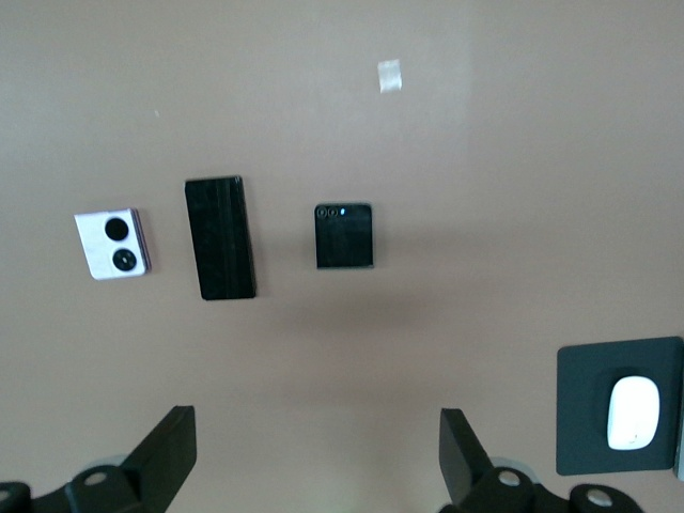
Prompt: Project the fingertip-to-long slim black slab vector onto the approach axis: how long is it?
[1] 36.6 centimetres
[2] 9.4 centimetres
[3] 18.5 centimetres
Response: 1

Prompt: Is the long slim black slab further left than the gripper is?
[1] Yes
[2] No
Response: 1

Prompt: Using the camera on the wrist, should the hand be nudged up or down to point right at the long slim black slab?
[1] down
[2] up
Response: 2

